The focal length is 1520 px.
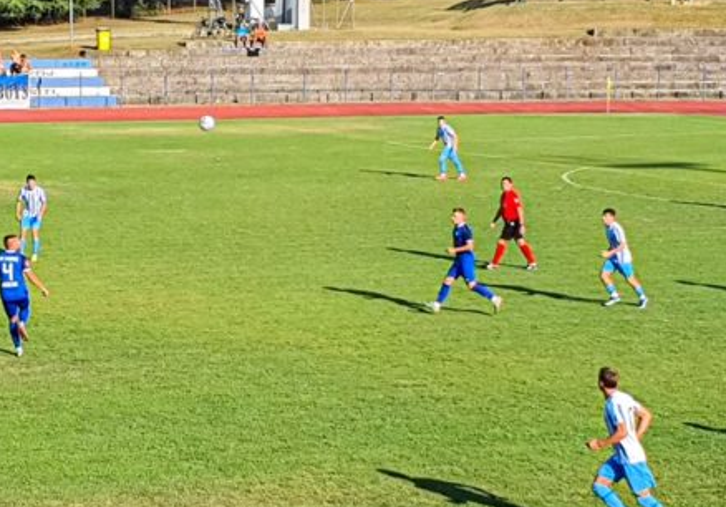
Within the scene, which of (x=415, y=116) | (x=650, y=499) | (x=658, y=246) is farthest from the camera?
(x=415, y=116)

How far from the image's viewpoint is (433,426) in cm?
1657

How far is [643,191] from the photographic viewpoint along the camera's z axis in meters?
37.1

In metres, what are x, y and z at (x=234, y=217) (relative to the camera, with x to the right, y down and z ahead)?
(-2.70, -0.75, 31.84)

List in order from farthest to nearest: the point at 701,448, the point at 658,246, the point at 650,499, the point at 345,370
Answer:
the point at 658,246, the point at 345,370, the point at 701,448, the point at 650,499

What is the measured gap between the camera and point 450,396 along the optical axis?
58.3 feet

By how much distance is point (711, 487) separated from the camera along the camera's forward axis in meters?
14.6

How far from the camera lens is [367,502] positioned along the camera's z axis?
46.1ft

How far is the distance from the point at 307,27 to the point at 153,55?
12.1 meters

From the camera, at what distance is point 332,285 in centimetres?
2447

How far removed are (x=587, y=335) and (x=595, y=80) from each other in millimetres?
50136

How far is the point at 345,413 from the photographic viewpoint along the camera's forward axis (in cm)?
1698

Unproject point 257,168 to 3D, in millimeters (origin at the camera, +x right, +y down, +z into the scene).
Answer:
(-2862, -2321, 41164)

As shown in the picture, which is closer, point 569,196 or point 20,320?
point 20,320

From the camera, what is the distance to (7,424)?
645 inches

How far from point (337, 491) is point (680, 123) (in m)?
45.7

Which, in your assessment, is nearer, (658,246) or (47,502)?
(47,502)

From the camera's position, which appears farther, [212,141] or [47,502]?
[212,141]

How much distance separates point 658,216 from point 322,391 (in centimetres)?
1666

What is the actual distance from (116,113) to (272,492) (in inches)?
1891

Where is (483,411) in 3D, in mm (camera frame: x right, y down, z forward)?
(1359, 1790, 17180)

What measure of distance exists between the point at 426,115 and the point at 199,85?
1067 cm

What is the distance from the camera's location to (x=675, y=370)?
62.9 ft
